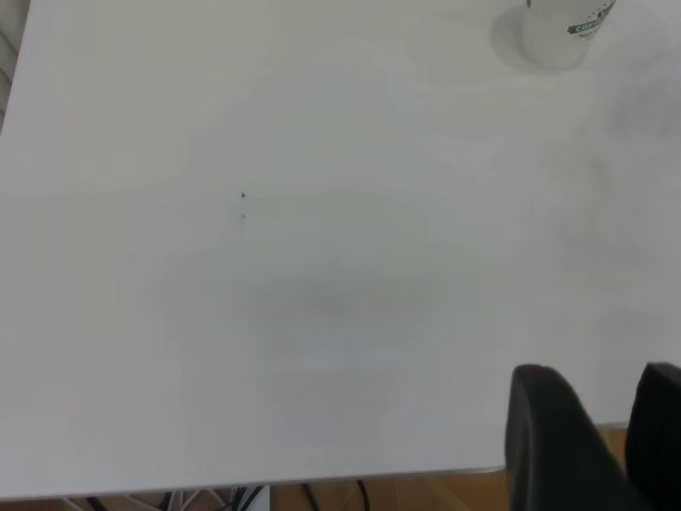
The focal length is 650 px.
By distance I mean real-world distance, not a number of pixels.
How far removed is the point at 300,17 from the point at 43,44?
25.6 centimetres

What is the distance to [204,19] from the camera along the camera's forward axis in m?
0.660

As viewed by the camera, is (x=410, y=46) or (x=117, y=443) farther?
(x=410, y=46)

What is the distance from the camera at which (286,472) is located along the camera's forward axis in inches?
18.36

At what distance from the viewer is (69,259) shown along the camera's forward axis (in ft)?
1.793

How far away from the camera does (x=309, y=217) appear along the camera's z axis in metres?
0.557

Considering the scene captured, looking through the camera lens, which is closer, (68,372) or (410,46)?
(68,372)

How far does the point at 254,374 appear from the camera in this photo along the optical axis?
498mm

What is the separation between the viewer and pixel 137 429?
0.483 meters

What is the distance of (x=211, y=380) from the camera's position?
1.631 ft

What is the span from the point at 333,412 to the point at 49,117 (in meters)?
0.385

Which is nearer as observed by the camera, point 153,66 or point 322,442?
point 322,442

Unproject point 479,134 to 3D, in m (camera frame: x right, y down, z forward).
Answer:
(0.118, -0.116, 0.588)

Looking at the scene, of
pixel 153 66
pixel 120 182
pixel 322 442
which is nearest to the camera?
pixel 322 442

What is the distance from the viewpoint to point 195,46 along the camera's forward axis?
64.4cm

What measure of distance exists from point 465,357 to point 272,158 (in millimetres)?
244

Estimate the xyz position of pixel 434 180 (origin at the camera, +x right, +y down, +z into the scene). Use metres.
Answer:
(0.076, -0.072, 0.569)

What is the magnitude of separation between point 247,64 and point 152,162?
0.136 m

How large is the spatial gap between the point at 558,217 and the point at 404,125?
0.522 feet

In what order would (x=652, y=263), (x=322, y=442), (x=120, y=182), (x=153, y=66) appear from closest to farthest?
(x=322, y=442), (x=652, y=263), (x=120, y=182), (x=153, y=66)

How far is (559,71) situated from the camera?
0.615m

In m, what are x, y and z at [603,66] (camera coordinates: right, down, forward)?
(0.240, -0.185, 0.617)

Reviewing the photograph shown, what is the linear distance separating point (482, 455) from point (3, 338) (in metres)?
0.378
